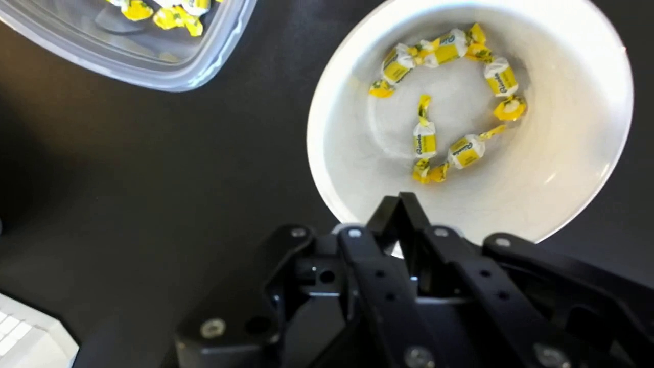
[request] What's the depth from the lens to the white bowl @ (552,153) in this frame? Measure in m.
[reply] That's 0.213 m.
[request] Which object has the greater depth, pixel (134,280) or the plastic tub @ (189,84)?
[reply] Pixel (134,280) sits farther back.
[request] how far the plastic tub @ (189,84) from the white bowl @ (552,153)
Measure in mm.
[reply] 215 mm or so.
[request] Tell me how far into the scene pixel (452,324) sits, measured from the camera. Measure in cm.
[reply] Maybe 8.8 cm.
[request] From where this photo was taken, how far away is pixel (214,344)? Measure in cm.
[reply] Pixel (214,344) sits about 8.0 cm away.
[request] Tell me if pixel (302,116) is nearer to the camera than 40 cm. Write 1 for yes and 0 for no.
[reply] 1
